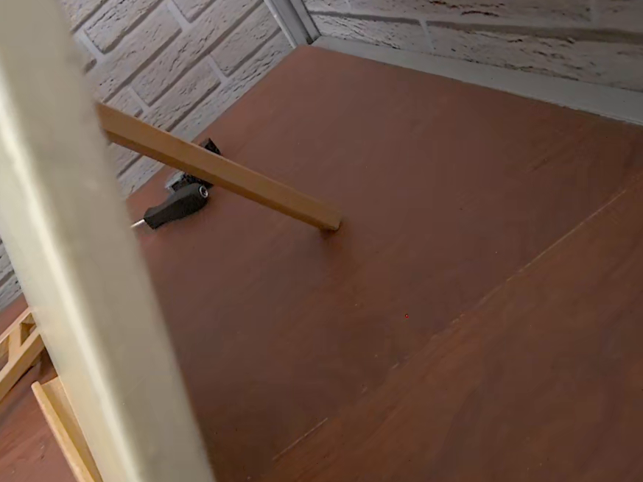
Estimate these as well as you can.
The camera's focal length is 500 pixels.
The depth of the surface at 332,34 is 697 mm.
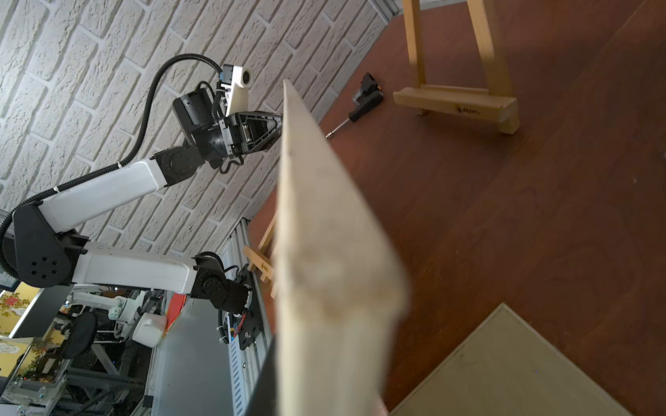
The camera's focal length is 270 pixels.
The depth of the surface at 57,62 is 537 mm.
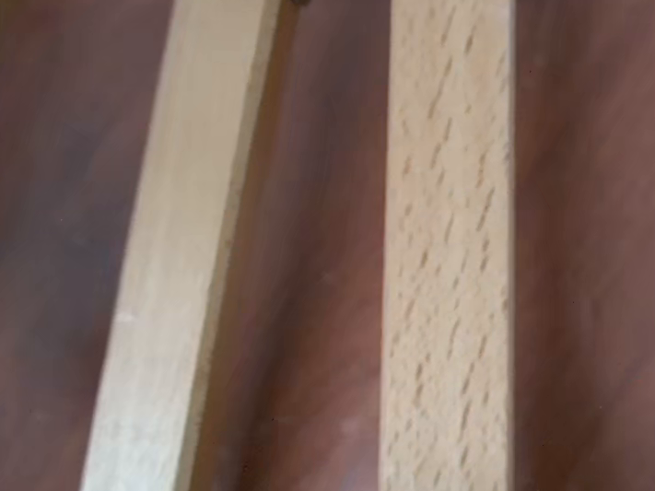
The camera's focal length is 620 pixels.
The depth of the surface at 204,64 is 120 mm.
